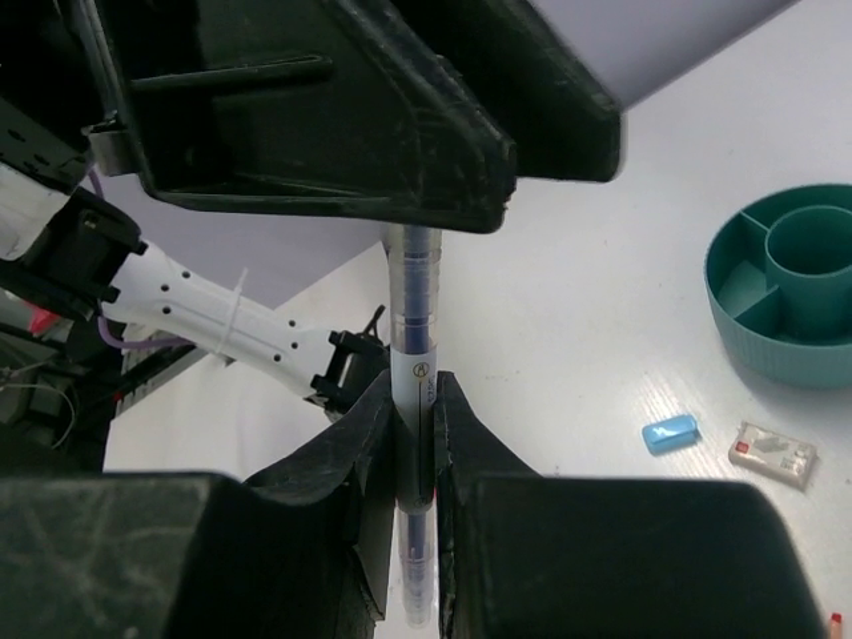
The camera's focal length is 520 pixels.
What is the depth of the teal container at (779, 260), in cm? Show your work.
Actual size: about 15.3 cm
Opposite edges: (778, 193), (778, 380)
Size in pixels = 380 - 193 = 187 px
Depth = focal length * actual size / size in pixels = 520 * 15.3 / 187 = 42.5 cm
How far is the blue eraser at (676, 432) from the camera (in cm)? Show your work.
Actual size: about 4.5 cm
Opposite edges: (644, 442), (696, 426)
Size in pixels = sqrt((696 - 644)^2 + (442 - 426)^2) = 54 px
Depth = focal length * actual size / size in pixels = 520 * 4.5 / 54 = 43.3 cm
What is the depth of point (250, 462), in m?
0.698
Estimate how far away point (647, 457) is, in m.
0.461
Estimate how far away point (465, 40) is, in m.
0.097
